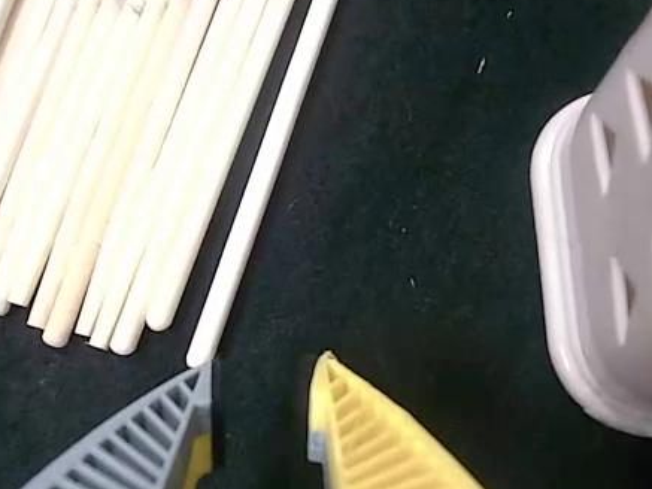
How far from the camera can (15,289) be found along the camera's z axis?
0.15m

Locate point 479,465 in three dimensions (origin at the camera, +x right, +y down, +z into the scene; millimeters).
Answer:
(31, 46, 142)

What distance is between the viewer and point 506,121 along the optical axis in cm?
15.9

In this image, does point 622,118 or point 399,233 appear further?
point 399,233

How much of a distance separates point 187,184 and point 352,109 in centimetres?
4.2

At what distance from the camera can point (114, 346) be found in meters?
0.14

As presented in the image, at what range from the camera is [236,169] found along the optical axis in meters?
0.16

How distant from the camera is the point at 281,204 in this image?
0.15 meters

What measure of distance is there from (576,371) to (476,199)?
1.64 inches

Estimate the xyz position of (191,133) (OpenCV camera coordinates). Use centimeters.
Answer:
(-3.1, -2.6, 15.7)

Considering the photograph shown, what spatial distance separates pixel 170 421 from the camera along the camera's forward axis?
113 millimetres

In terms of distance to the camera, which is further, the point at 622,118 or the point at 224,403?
the point at 224,403

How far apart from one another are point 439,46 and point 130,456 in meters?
0.12

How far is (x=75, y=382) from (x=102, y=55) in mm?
78

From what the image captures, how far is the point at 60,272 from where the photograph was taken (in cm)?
15.0

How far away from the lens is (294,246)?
0.15 meters

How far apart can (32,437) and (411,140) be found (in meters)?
0.11

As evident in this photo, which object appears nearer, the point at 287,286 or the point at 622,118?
the point at 622,118

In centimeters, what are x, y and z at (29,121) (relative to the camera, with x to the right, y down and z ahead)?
(-7.2, -3.0, 15.9)

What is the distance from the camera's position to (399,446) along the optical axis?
10.5 cm

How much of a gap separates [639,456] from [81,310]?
0.398ft
